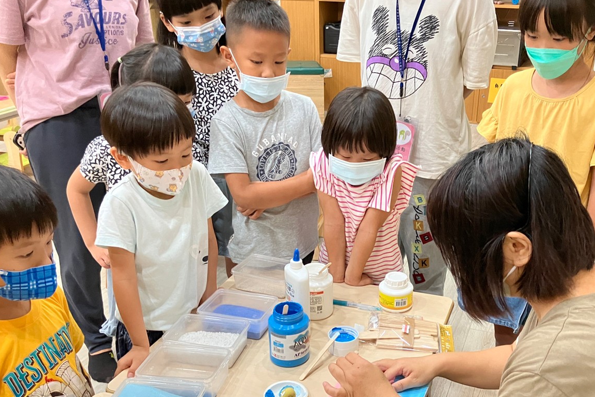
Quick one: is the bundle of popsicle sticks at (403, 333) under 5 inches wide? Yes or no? Yes.
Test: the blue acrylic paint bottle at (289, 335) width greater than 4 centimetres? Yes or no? Yes.
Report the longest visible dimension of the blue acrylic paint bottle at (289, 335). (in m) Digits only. 0.109
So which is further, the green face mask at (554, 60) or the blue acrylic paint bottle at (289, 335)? green face mask
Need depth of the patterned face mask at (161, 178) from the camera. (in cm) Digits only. 140.6
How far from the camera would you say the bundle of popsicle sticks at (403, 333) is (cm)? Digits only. 139.5
